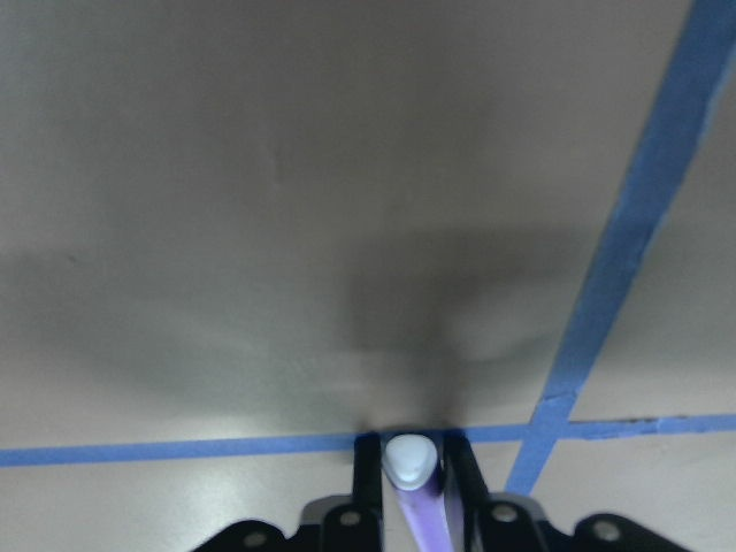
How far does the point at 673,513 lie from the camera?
0.667 ft

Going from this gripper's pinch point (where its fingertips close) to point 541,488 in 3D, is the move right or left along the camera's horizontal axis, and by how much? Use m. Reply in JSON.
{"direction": "right", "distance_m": 0.045}

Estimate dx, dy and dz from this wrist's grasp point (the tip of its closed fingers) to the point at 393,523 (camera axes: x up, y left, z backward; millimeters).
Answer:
(-31, 4, -32)

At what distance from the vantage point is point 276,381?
0.13m

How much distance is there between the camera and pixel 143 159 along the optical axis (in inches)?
3.31

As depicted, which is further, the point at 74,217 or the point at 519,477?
the point at 519,477

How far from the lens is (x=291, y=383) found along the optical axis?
0.428ft

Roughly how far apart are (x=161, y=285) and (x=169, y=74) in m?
0.04

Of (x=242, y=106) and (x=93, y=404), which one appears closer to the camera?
(x=242, y=106)

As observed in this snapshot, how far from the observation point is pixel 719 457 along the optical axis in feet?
0.56

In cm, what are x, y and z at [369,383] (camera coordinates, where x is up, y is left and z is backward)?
(-2.6, 0.0, -13.2)

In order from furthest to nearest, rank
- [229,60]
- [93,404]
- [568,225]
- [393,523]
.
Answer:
[393,523] → [93,404] → [568,225] → [229,60]

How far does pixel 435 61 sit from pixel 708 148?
0.159ft

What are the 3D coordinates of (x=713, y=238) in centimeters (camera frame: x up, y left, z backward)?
(0.8, -6.5, -10.1)

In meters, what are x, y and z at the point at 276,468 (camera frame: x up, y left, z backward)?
(-0.058, 0.029, -0.163)

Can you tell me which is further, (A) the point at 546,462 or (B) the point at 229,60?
(A) the point at 546,462

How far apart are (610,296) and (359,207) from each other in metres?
0.06

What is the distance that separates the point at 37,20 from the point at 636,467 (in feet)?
0.62

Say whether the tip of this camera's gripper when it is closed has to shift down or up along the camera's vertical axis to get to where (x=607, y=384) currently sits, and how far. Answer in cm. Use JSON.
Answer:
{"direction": "up", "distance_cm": 3.0}

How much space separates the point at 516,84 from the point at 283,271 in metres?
0.05

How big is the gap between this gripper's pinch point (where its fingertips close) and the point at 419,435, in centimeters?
1.6

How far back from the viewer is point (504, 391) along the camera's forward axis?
0.14 metres

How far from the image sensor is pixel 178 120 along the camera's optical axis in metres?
0.08

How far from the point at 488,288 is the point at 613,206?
1.10 inches

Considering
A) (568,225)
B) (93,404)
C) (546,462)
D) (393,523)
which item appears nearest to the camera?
(568,225)

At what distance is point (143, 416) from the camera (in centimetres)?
13.9

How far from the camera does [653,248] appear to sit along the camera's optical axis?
0.336 ft
